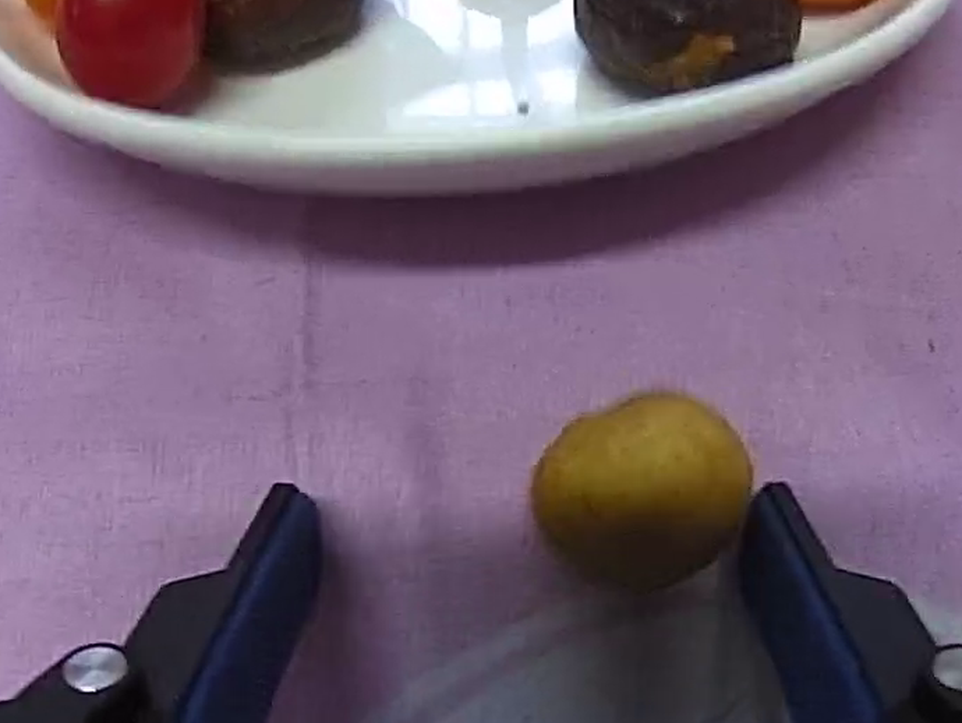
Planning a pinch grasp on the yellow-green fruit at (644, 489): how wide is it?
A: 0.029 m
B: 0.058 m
A
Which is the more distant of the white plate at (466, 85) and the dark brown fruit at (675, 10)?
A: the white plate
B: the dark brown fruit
A
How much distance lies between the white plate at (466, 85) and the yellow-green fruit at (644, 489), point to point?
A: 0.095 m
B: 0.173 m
A
